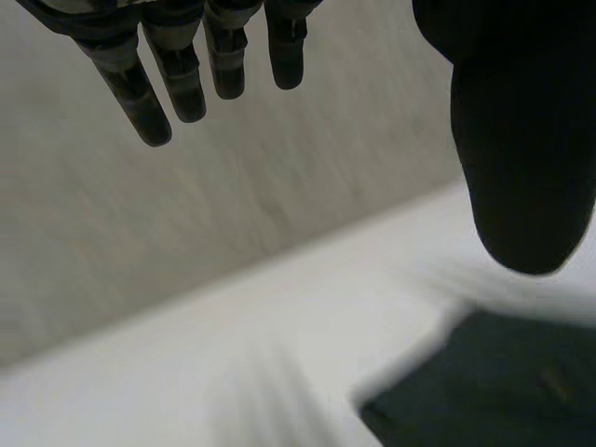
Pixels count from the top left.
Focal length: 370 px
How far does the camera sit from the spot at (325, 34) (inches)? Looks like 26.7 inches.
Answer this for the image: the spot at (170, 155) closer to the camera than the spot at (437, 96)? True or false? True.
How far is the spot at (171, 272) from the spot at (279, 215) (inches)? About 9.0 inches apart.
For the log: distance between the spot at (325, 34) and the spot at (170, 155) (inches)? They're about 14.2 inches apart.
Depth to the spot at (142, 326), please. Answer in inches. 25.0 inches.
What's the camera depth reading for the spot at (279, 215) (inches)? Depth: 28.4 inches.
